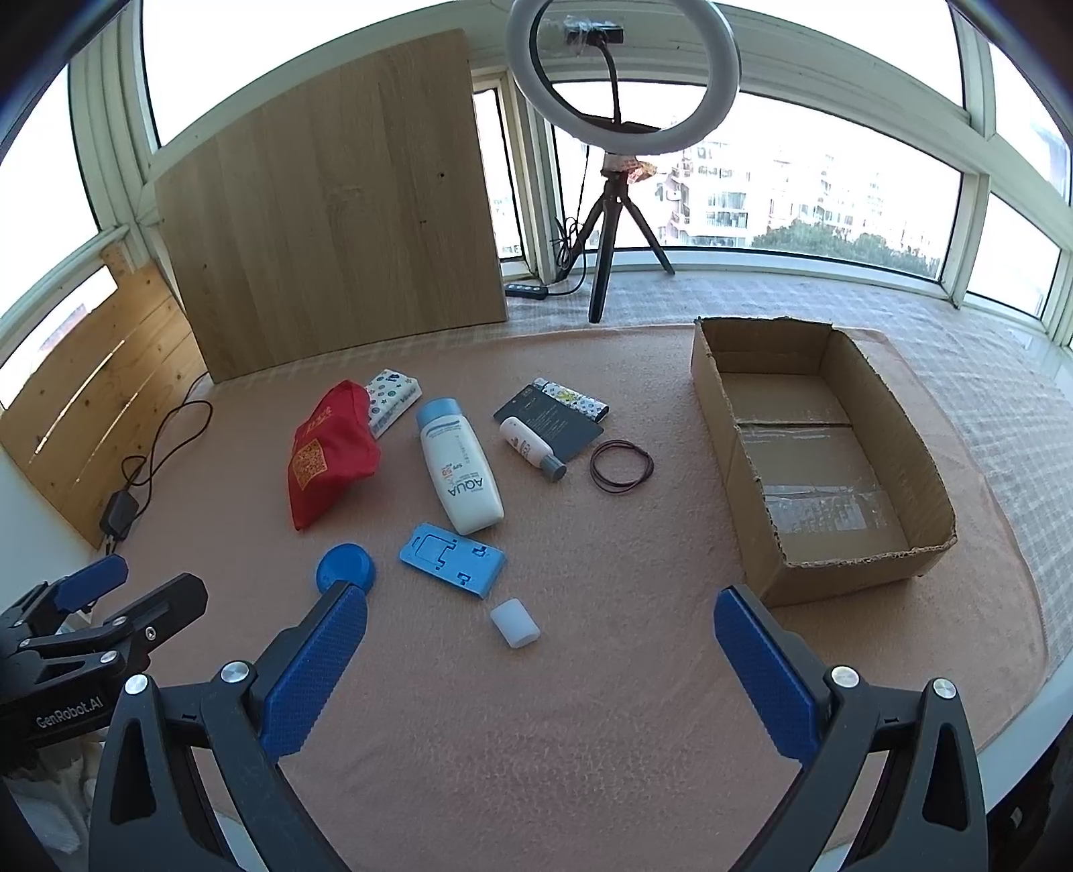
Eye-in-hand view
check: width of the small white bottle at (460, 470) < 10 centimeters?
Yes.
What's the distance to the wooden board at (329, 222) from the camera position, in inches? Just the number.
16.6
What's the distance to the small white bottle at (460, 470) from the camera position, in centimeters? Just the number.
31.8
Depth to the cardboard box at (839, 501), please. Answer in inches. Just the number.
10.7
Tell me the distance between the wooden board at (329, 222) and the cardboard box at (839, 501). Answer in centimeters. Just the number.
64.0
